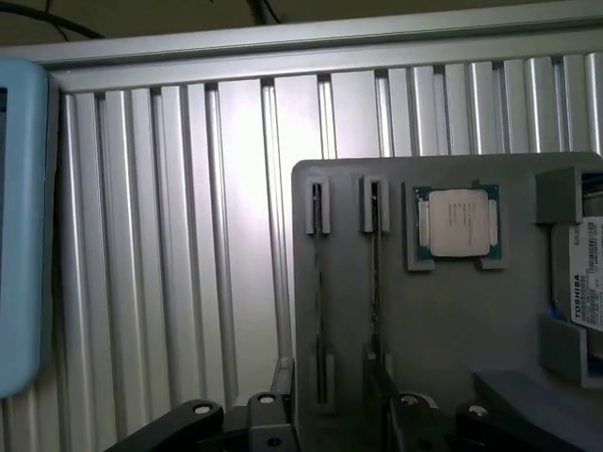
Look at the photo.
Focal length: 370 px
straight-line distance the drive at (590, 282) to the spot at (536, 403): 0.073 meters
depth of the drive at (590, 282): 0.204 meters
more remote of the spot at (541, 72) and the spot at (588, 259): The spot at (541, 72)
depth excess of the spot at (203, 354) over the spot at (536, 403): 0.063 meters
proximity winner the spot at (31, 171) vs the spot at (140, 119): The spot at (31, 171)
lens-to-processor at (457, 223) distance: 0.233 meters
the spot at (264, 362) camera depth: 0.258 meters
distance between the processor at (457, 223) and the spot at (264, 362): 0.159 meters
